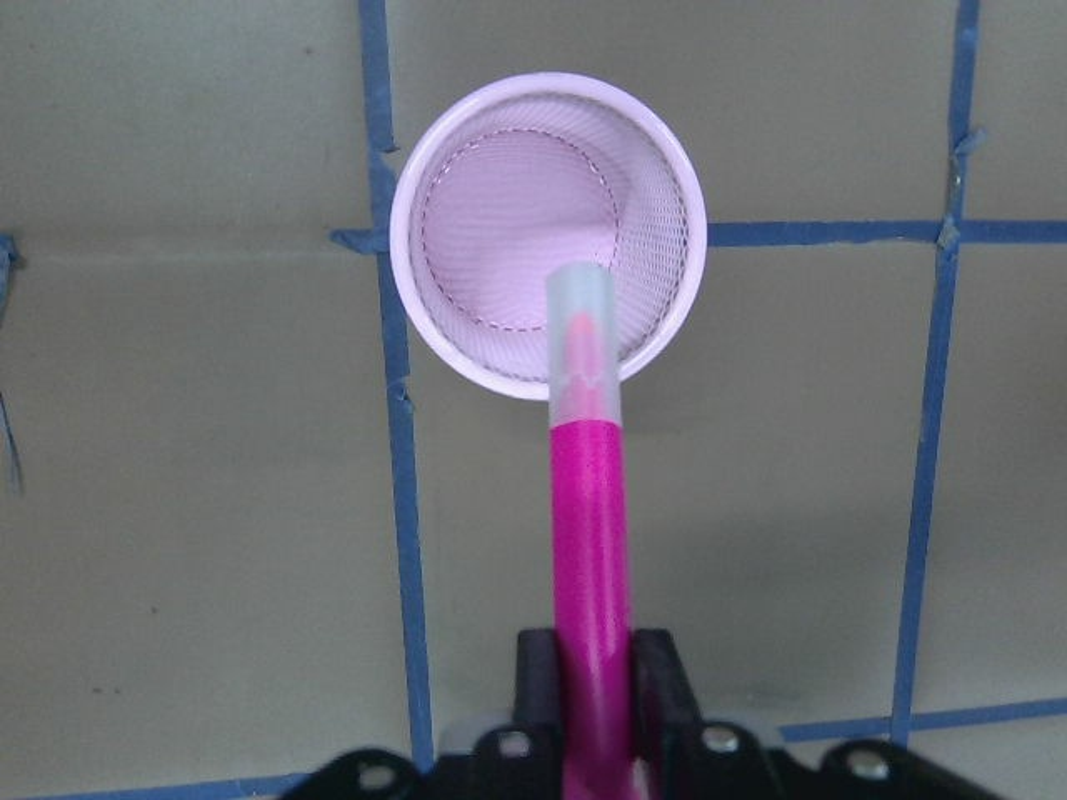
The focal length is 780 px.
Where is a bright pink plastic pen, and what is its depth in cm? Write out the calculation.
Position in the image: (589, 532)
Edges: (552, 534), (625, 529)
Size in the image = sqrt((625 - 552)^2 + (534 - 529)^2) = 73 px
Actual size: about 1.5 cm
Depth = focal length * actual size / size in the image = 780 * 1.5 / 73 = 16.0 cm
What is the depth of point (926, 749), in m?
0.397
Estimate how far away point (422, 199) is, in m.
0.232
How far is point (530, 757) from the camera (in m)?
0.111
